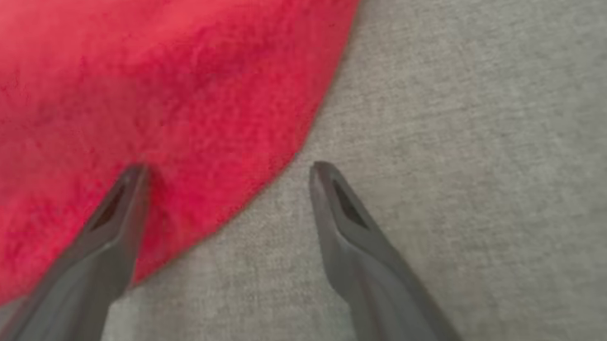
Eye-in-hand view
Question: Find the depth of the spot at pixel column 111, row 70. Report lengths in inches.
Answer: It's about 3.7 in away.

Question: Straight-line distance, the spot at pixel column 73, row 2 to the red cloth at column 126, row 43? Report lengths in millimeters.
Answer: Approximately 21 mm.

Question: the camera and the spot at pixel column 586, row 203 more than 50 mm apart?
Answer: yes

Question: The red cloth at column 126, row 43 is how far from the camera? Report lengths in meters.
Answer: Somewhere near 0.095 m.

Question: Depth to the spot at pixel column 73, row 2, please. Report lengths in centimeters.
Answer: Depth: 9.7 cm.

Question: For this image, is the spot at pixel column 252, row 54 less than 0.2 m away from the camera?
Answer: yes

